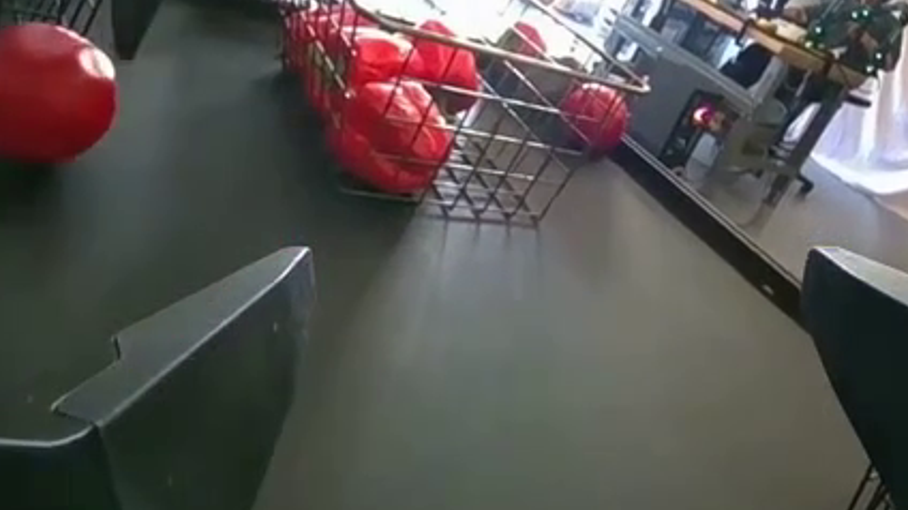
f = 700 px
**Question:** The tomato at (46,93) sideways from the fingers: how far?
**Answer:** Left: 8.8 in

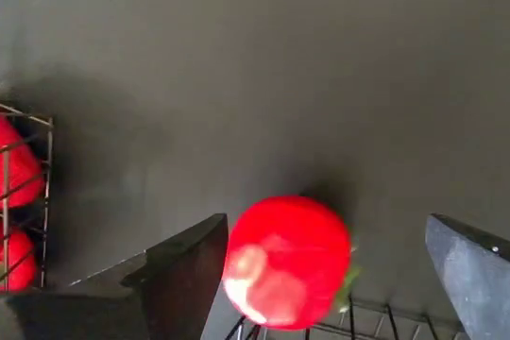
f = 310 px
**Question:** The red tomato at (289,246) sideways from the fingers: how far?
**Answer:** Left: 0.6 in

